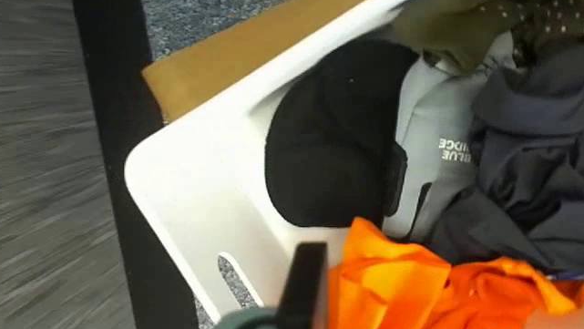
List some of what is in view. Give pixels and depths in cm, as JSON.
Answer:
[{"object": "black cap", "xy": [335, 135], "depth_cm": 53.4}, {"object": "orange cloth", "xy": [418, 306], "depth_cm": 51.6}]

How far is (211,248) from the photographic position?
50.9 cm

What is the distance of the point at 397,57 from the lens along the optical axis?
1.711ft

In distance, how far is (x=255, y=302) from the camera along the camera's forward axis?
21.24 inches

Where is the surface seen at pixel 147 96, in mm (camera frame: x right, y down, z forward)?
(-266, -127, 1301)

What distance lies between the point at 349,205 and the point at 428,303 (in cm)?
10.2

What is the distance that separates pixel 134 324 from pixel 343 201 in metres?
0.699

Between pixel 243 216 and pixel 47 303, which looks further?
pixel 47 303

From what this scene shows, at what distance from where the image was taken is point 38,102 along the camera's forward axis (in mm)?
968

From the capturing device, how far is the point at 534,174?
0.448 metres

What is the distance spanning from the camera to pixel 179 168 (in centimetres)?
52.2

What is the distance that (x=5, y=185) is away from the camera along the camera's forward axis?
871 mm

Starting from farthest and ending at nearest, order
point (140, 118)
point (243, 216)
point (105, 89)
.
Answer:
point (140, 118), point (105, 89), point (243, 216)

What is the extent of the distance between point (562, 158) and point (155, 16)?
1057 mm

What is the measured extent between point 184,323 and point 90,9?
551mm

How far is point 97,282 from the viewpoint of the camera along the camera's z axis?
3.440 feet

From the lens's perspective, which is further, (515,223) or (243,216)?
(243,216)

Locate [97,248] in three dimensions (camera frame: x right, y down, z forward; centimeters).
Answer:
(-29.1, 12.8, 106.3)
